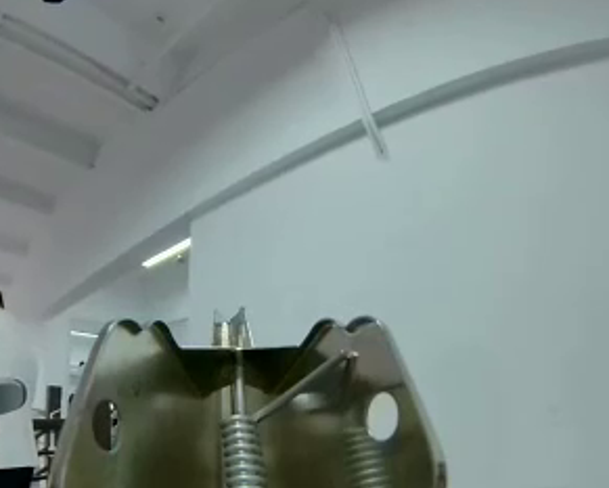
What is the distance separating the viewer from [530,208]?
83.7cm

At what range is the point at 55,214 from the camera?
329.4cm

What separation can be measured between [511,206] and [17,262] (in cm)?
628.4

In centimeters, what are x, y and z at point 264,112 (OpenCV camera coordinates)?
(-17.7, -63.5, 151.1)

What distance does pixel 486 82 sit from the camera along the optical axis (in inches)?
40.06

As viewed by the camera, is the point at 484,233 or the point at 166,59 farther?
the point at 166,59

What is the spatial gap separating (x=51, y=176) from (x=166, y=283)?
198.9 centimetres

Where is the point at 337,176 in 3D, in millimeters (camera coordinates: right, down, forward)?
(127, -253, 1222)

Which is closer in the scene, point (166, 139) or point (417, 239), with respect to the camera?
point (417, 239)

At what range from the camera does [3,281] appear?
165.46 inches

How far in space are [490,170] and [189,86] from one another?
1932 mm

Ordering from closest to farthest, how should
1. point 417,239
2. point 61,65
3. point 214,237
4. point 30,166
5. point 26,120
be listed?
1. point 417,239
2. point 214,237
3. point 61,65
4. point 26,120
5. point 30,166

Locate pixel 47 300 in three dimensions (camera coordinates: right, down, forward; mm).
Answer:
(-2801, 491, 2748)

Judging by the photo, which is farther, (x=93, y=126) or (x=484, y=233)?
(x=93, y=126)

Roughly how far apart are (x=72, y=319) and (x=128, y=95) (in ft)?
10.86

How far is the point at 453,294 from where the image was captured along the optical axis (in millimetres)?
872

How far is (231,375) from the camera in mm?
102

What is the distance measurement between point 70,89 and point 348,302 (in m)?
2.86

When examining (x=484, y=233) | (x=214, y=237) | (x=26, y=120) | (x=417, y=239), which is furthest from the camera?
(x=26, y=120)

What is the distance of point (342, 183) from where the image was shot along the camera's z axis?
47.39 inches

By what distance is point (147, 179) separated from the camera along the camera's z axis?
1.99 m

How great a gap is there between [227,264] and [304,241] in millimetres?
401

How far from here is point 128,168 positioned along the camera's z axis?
2.23m
